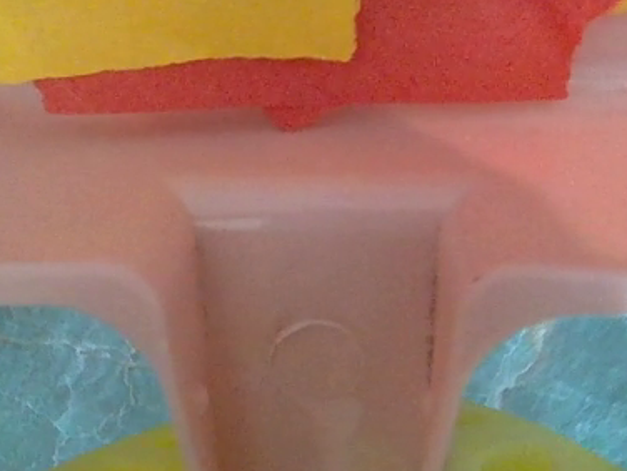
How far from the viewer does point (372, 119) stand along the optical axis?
0.069 metres

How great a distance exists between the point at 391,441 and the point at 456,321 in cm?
2.3

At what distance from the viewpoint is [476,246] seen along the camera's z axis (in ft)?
0.181

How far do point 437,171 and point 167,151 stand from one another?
27 millimetres

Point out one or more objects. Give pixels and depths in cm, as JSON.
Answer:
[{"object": "pink dustpan", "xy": [316, 331], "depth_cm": 6.6}]

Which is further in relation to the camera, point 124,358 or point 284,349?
point 124,358

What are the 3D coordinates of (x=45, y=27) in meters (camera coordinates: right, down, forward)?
(-0.027, -0.021, 0.064)

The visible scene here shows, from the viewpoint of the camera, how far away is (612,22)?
0.226 ft

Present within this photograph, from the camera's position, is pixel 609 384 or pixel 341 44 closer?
pixel 341 44

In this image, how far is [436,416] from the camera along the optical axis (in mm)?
66

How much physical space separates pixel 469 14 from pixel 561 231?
0.90 inches

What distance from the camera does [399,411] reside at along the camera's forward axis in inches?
2.78

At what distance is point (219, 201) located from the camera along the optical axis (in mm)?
60

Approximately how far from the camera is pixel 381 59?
65 millimetres

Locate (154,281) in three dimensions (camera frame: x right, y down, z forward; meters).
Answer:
(-0.012, 0.004, 0.052)

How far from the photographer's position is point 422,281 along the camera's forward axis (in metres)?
0.062

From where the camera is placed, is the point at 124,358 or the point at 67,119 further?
the point at 124,358
